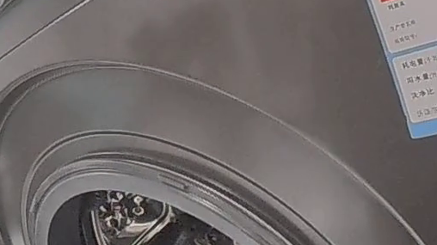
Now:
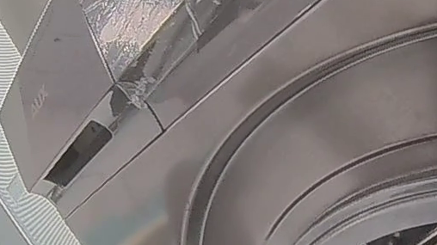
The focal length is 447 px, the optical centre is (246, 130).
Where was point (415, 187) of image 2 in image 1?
[100, 164]
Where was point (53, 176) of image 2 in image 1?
out of view
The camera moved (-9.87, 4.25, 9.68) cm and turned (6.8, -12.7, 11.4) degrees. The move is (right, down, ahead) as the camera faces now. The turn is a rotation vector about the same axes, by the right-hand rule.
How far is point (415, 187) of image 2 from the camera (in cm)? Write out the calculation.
In image 1: (100, 164)
Lens distortion: too large to triangulate
Estimated depth ≈ 19.5 cm
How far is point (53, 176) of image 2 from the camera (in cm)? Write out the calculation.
In image 1: out of view, so can't triangulate
Estimated depth ≈ 35.9 cm
